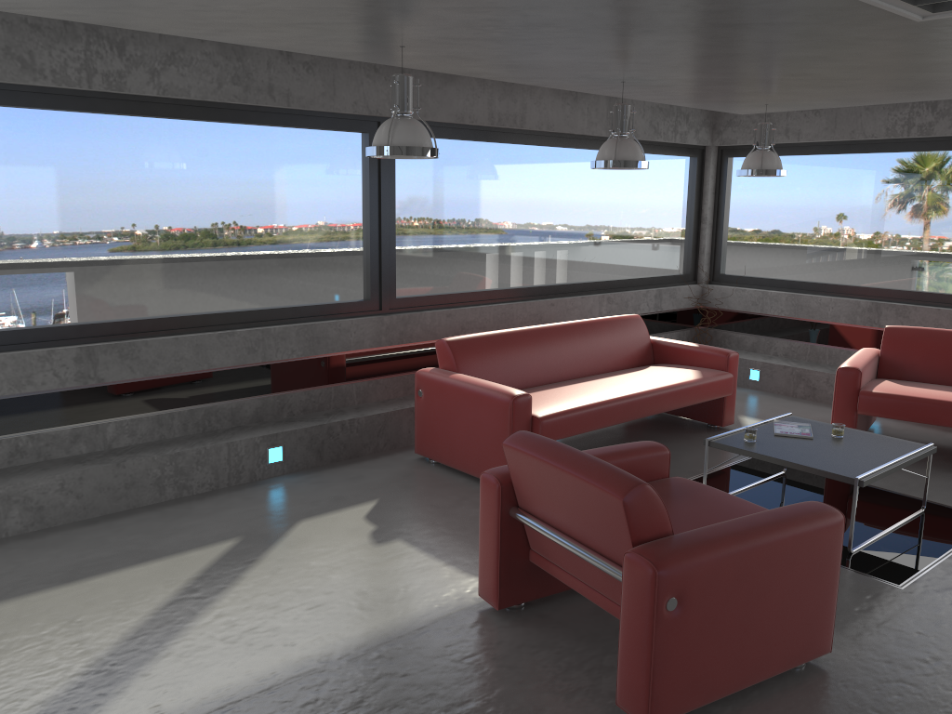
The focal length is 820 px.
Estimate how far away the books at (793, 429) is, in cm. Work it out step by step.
Edge pixels: (773, 427), (811, 431)
Physical size ~ 24.9 cm
Size in pixels = sqrt((811 - 773)**2 + (431 - 427)**2) = 38 px
Distance = focal length * physical size / size in pixels = 820 * 24.9 / 38 = 537.3 cm
